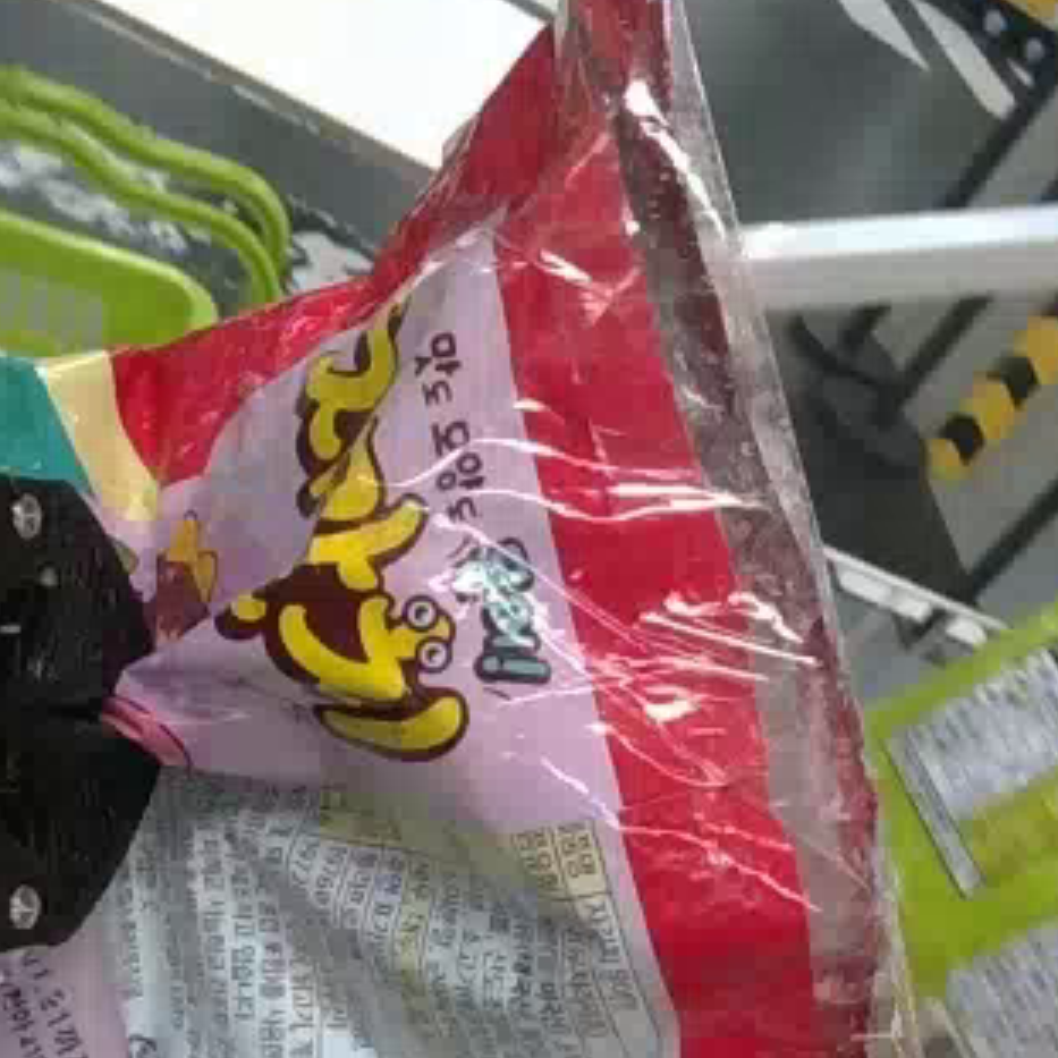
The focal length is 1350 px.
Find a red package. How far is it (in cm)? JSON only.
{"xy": [511, 974], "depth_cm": 16.4}
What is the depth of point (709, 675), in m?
0.154
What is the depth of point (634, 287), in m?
0.153
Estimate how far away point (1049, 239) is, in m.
0.311
